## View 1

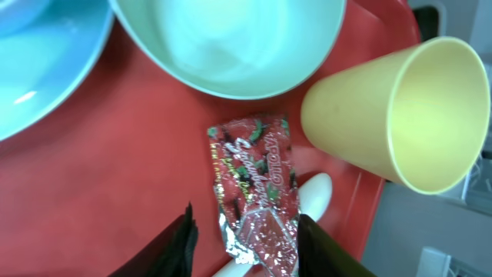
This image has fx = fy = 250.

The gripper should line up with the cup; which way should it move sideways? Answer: right
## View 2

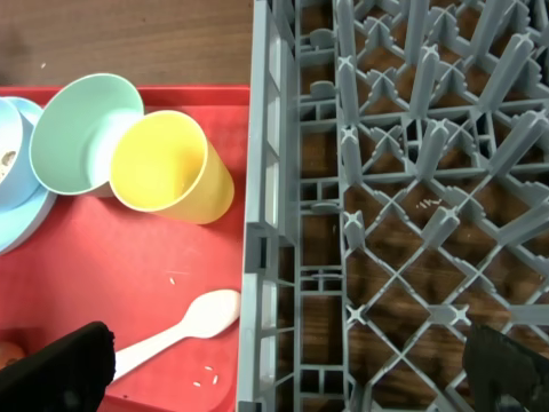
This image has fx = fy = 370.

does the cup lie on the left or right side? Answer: left
